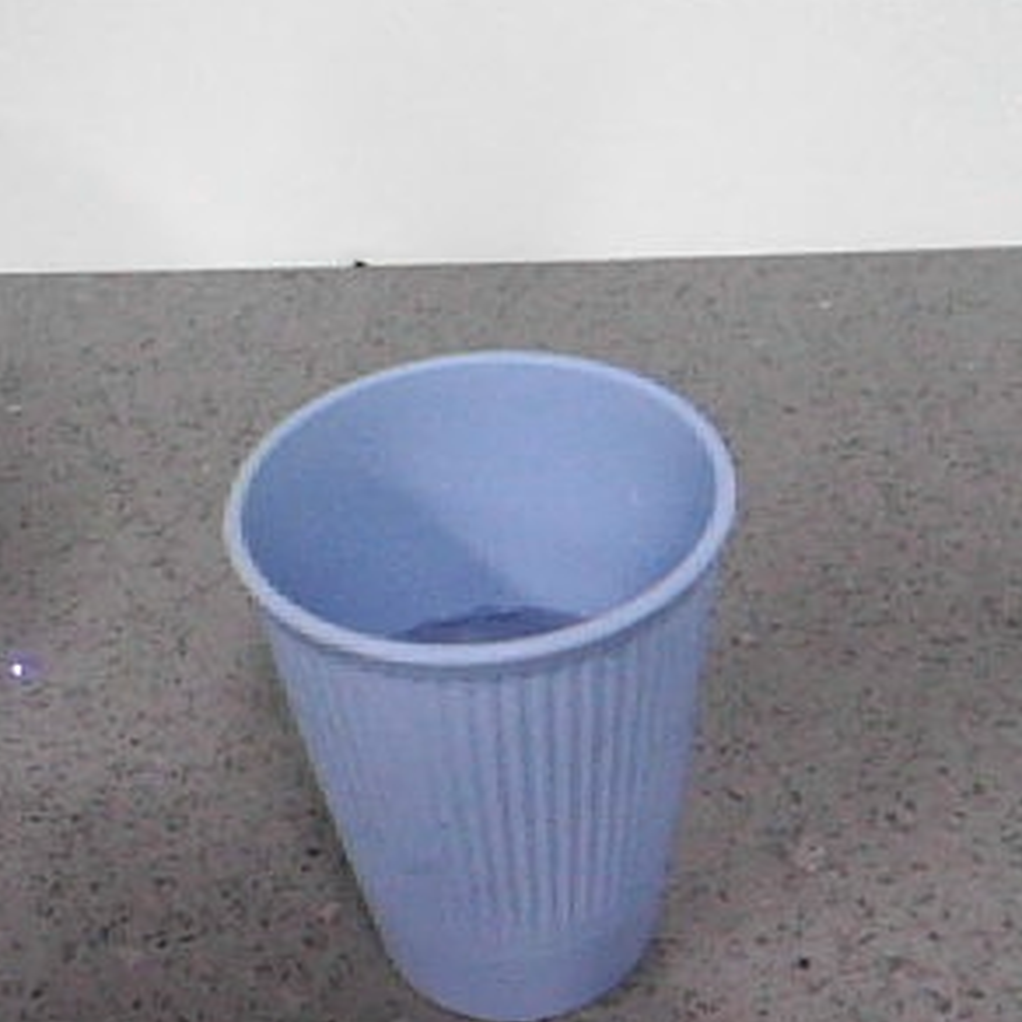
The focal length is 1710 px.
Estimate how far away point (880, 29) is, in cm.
48.7
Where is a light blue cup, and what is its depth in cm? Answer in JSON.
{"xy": [470, 537], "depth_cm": 32.3}
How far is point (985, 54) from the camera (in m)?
0.489
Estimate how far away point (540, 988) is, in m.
0.320
